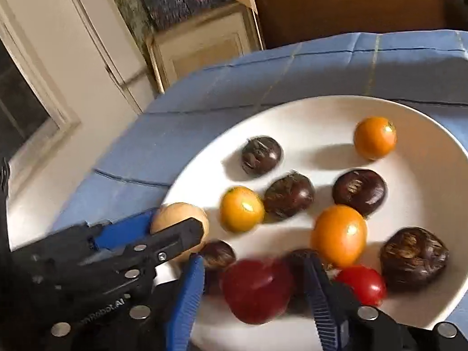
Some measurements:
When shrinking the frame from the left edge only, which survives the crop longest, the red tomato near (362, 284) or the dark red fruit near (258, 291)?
the red tomato
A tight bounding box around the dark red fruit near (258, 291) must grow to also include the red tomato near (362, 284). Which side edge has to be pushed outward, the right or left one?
right
